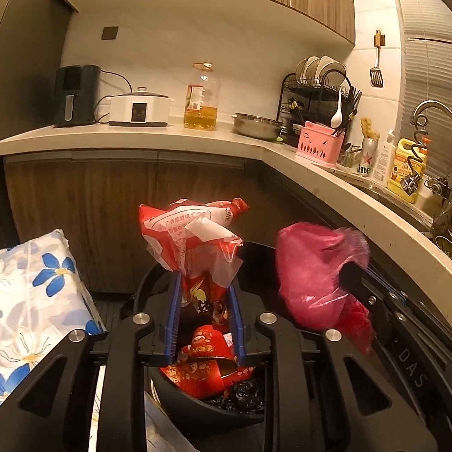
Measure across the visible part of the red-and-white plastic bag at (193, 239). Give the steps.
Actual size ≈ 5.9 cm
Edges: (193, 201), (195, 307)
Size in pixels = √((195 - 193)² + (307 - 201)²) = 106 px
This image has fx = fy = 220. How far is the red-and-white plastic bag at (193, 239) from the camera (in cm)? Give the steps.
Distance = focal length × actual size / size in pixels = 220 × 5.9 / 106 = 12.2 cm
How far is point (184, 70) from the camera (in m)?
0.954
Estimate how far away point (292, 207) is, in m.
0.560
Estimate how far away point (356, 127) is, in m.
0.818
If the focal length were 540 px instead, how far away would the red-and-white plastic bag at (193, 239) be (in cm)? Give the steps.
Distance = focal length × actual size / size in pixels = 540 × 5.9 / 106 = 30.1 cm
